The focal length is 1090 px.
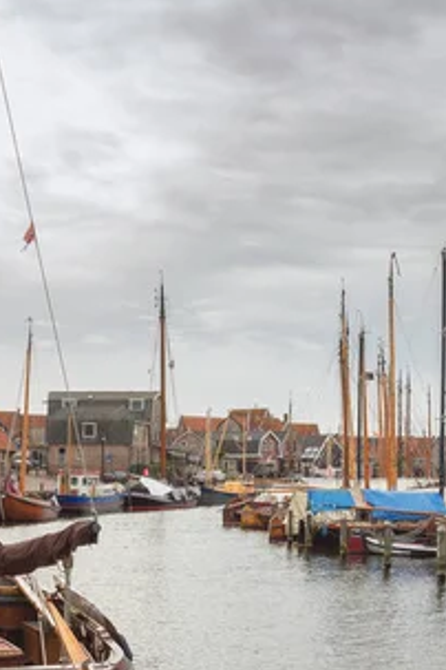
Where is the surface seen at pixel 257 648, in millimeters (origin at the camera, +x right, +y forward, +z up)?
(745, 23069, -6807)

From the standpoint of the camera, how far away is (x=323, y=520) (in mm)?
47613

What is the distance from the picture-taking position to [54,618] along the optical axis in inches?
634

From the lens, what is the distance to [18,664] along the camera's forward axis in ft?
53.2

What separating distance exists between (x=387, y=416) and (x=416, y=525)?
18.5 meters

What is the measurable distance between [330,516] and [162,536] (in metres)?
11.0

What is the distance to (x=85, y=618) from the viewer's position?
17.9 metres

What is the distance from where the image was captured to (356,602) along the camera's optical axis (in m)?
31.1

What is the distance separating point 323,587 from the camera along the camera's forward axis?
34657mm

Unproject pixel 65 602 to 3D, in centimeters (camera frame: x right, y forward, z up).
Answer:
(-253, 1708, -428)

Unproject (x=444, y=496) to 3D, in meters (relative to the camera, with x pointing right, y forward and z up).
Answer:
(10.18, 49.46, -7.41)

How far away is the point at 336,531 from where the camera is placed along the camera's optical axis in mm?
47252

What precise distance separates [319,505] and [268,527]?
10.6 m

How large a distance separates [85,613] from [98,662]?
2688mm

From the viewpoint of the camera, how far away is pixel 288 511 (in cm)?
5299

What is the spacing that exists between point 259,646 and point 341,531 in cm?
2255

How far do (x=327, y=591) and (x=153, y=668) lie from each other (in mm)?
13869

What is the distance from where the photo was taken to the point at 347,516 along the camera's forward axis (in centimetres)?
4782
